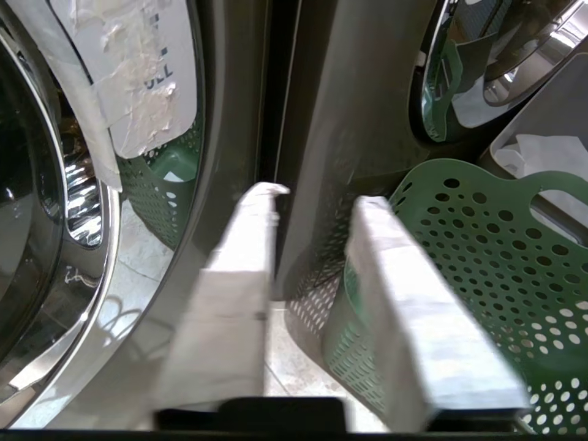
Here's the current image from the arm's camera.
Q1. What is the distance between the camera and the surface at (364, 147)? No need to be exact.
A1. The depth is 38 centimetres.

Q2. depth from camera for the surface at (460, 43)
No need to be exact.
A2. Close to 33 centimetres.

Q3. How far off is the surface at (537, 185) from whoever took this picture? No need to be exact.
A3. About 47 centimetres from the camera.

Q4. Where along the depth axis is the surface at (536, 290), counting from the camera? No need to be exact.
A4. About 55 centimetres.

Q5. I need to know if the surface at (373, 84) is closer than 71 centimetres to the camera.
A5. Yes.

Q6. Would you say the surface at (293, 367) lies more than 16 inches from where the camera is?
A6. Yes.

